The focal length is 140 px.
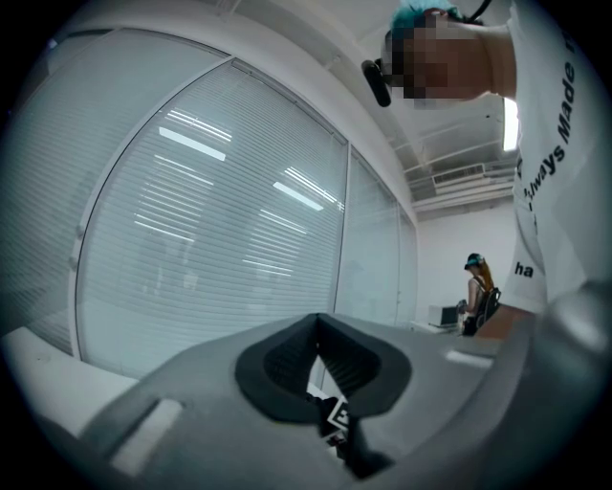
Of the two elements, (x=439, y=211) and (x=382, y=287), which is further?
(x=439, y=211)

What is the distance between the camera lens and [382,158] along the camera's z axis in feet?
6.451

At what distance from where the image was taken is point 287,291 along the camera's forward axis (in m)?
0.760

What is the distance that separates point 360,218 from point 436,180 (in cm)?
258.2

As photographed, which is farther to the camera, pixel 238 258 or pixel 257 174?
pixel 257 174

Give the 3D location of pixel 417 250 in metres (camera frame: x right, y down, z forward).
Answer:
(2.432, 0.135, 2.747)

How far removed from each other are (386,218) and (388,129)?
6.561ft

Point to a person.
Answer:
(475, 292)

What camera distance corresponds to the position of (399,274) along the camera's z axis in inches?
72.05

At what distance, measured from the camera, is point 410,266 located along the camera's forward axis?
88.84 inches

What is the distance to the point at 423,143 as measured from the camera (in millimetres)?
2057

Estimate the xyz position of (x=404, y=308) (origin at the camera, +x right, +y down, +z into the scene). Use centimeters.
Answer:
(150.4, 100.7, 189.7)

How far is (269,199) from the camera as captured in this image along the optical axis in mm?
750

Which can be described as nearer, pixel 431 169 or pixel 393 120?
pixel 393 120

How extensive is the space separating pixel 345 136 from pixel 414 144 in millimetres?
2156

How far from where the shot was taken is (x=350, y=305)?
1.064 metres

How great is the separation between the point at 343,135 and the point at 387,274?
5.323 feet

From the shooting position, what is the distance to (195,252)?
1.688 ft
